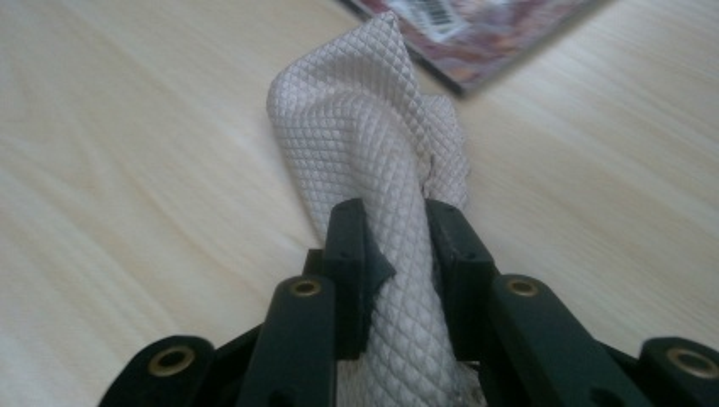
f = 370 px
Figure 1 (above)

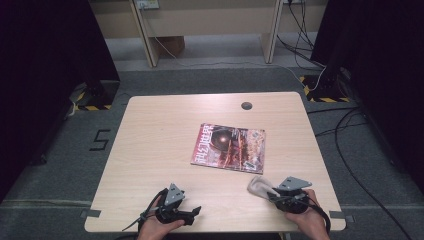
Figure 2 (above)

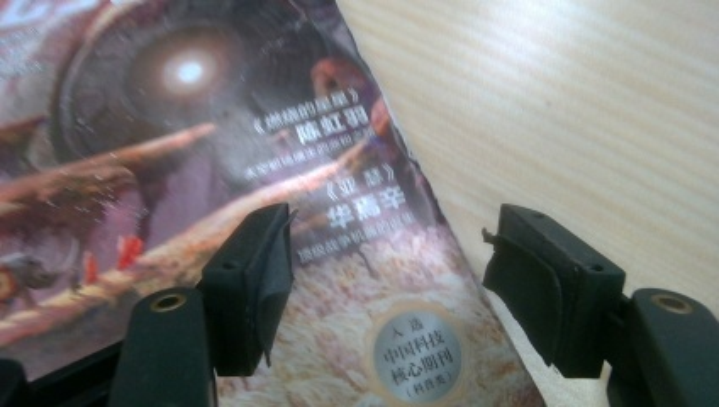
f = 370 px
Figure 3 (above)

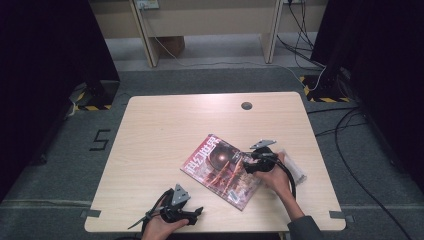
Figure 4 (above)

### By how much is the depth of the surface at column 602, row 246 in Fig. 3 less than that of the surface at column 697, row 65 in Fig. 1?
40 millimetres

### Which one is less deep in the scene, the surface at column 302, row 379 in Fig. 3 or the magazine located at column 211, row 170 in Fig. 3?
the surface at column 302, row 379 in Fig. 3

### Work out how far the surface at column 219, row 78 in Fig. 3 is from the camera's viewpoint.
140 millimetres

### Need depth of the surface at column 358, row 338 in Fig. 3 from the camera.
109 millimetres

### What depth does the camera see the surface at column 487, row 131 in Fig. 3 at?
140 millimetres

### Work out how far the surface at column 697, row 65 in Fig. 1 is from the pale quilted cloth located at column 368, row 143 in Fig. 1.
170 millimetres

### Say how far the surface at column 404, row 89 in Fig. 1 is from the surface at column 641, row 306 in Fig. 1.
103 millimetres

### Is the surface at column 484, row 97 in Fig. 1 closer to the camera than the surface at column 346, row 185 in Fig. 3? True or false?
false

